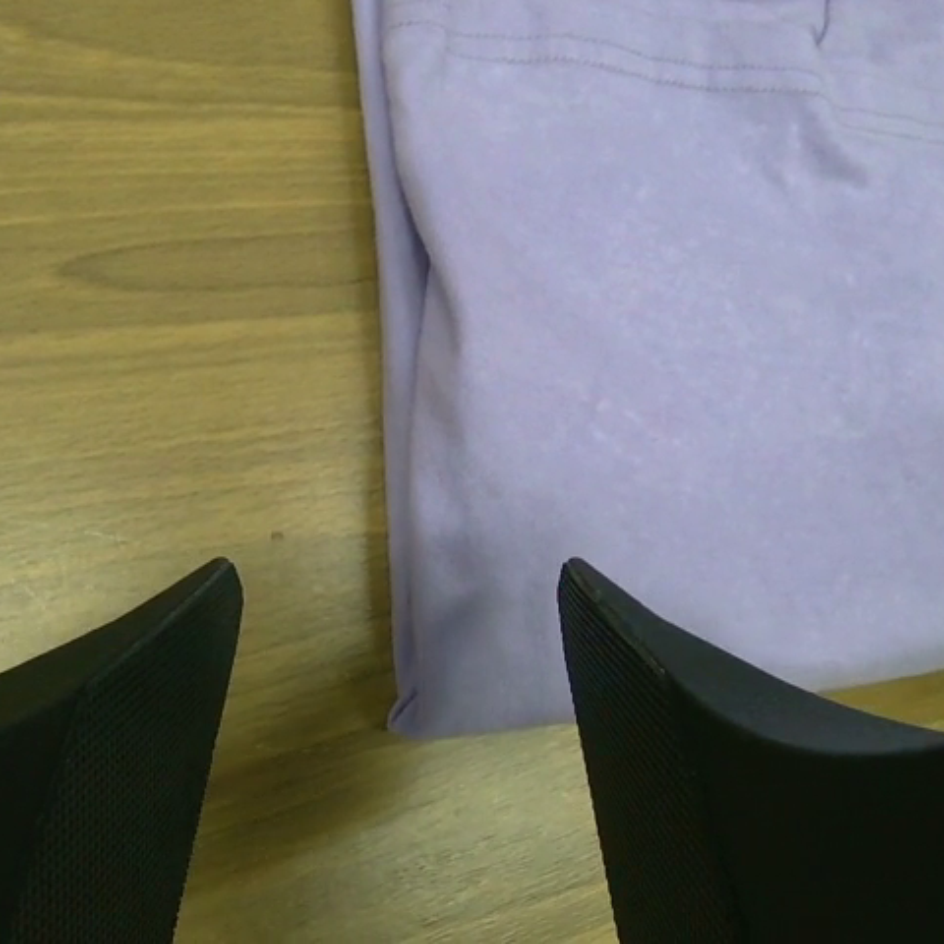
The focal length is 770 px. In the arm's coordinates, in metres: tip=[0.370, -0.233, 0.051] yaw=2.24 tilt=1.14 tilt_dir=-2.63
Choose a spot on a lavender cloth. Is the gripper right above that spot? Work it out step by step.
Lavender cloth: pixel (718, 250)
Spot straight below the gripper: (354, 593)
Error right in the image ≈ 0.102 m
Error up in the image ≈ 0.100 m
Image right, in the arm's axes = (cos(yaw), sin(yaw)) = (cos(2.24), sin(2.24)) = (-0.620, 0.784)
Image up, in the arm's axes = (-sin(yaw), cos(yaw)) = (-0.784, -0.620)
Move = error right × image right + error up × image up = 0.102 × (-0.620, 0.784) + 0.100 × (-0.784, -0.620) = (-0.142, 0.018) m
Goal = tip + move = (0.370, -0.233) + (-0.142, 0.018) = (0.228, -0.215) m
Distance to move = √((-0.142)² + 0.018²) = 0.143 m
Lined up (within 0.02 m)? 0.143 ≥ 0.02, so no
